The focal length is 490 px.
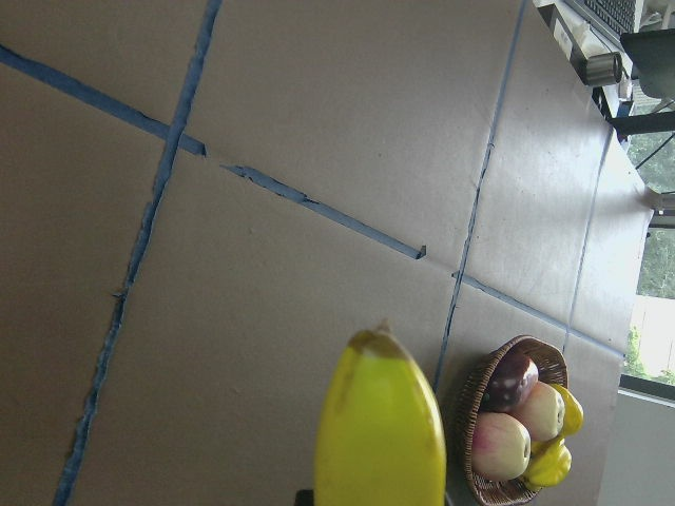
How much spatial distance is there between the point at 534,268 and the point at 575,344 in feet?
0.854

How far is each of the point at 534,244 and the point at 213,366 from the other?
1.821ft

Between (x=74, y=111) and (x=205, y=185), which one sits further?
(x=205, y=185)

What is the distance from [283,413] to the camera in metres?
0.423

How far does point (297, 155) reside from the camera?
0.408 m

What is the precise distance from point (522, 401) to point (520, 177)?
1.004 ft

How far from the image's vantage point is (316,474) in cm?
13.9

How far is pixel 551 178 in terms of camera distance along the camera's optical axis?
77.1 cm

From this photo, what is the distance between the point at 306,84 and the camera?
0.408 metres

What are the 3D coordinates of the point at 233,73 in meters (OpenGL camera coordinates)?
(-0.076, 0.134, -0.359)

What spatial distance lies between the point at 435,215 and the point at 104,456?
39.6 cm

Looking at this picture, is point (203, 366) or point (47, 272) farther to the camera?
point (203, 366)

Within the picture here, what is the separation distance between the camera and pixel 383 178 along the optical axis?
48.8 cm

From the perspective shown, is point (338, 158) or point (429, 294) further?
point (429, 294)

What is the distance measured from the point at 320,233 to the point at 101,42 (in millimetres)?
218

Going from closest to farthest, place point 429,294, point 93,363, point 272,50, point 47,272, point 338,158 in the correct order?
point 47,272 < point 93,363 < point 272,50 < point 338,158 < point 429,294

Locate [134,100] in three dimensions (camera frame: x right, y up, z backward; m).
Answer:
(-0.129, 0.098, -0.311)

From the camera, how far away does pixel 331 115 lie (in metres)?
0.431

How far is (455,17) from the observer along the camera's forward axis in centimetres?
54.9

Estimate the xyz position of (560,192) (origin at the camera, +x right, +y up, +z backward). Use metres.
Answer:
(0.364, 0.104, -0.803)

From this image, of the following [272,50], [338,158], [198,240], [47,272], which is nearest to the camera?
[47,272]

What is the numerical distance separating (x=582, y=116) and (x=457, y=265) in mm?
448

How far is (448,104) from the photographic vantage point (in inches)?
21.91
